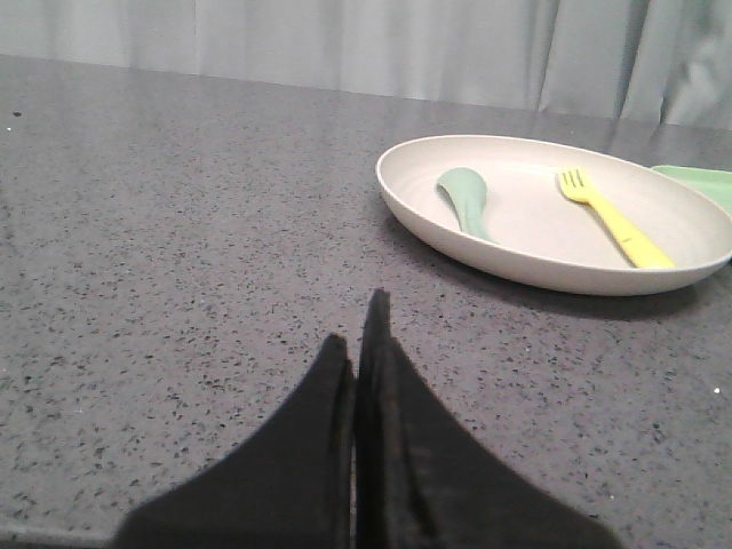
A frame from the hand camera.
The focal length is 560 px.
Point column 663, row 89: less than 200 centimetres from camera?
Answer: Yes.
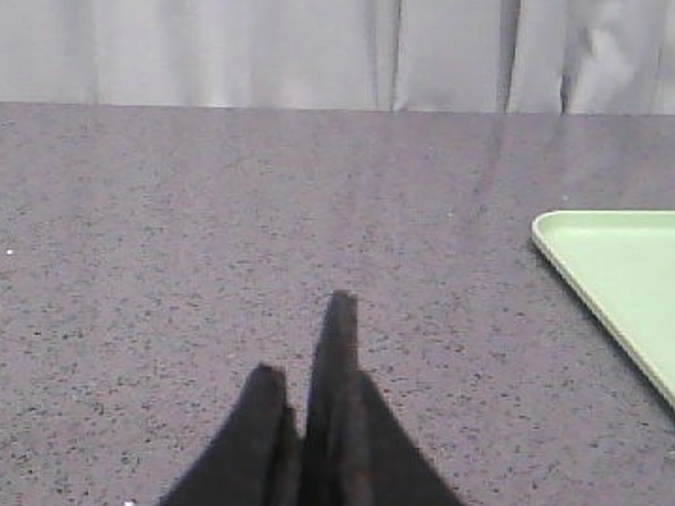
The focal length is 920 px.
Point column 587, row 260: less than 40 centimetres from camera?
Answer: No.
